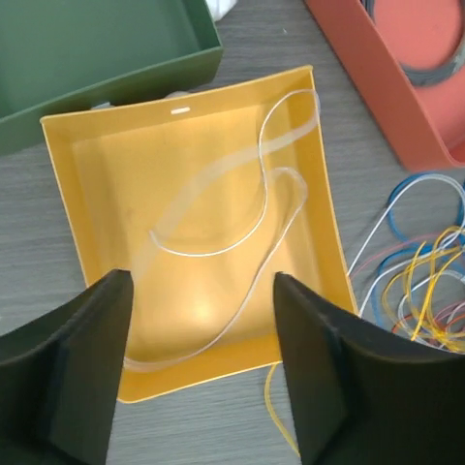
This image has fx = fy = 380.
To bring the tool in line with the green tray near x=10, y=63, nudge it left.
The forward offset of the green tray near x=10, y=63 from the gripper's fingertips along the gripper's pointing direction is 0.211 m.
